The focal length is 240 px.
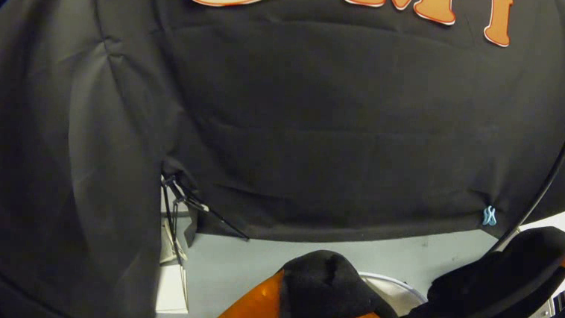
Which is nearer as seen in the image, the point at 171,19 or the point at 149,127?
the point at 171,19

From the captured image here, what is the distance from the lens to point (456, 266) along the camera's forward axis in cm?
91.1

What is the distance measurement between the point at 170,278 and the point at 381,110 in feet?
3.461

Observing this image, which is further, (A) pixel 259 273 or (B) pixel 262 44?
(A) pixel 259 273

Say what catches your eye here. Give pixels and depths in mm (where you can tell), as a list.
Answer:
- grey floor (237, 263): 923 mm
- black garment (320, 278)

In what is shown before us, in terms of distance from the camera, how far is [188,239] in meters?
0.968

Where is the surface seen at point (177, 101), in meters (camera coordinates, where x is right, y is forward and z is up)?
(-0.337, 0.689, 0.207)

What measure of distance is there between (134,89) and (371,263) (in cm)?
122.7

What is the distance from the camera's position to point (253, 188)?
911mm

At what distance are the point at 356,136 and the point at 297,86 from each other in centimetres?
26.3

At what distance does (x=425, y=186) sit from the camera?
2.806 feet

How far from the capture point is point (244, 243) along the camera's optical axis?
1.014 m

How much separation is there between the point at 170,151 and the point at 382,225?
1.002 meters

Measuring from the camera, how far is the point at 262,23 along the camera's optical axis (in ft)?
1.721

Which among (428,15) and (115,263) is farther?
(115,263)

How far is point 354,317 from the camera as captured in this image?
0.081m

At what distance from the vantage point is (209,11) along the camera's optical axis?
500 millimetres

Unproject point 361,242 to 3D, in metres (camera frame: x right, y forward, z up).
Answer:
(0.384, 1.064, -0.470)
